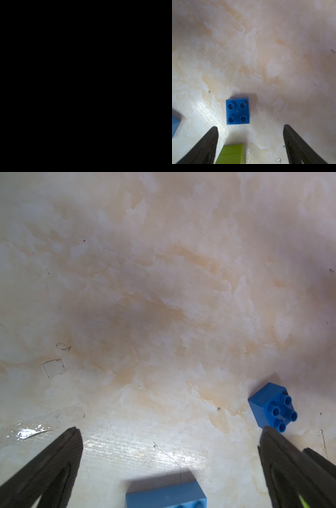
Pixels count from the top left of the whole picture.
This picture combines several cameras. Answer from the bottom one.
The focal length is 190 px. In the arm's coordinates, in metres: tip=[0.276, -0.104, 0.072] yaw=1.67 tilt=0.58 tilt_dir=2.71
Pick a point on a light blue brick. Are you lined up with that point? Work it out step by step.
Light blue brick: at (166, 494)
Going straight down, the gripper lands at: (143, 400)
Error right in the picture ≈ 0.017 m
Error up in the picture ≈ -0.071 m
Picture right, in the arm's axes = (cos(yaw), sin(yaw)) = (cos(1.67), sin(1.67)) = (-0.099, 0.995)
Picture up, in the arm's axes = (-sin(yaw), cos(yaw)) = (-0.995, -0.099)
Move = error right × picture right + error up × picture up = 0.017 × (-0.099, 0.995) + (-0.071) × (-0.995, -0.099) = (0.069, 0.024) m
New position = tip + move = (0.276, -0.104) + (0.069, 0.024) = (0.345, -0.080) m
Distance to move = √(0.069² + 0.024²) = 0.073 m
Lined up (within 0.02 m)? 0.073 ≥ 0.02, so no
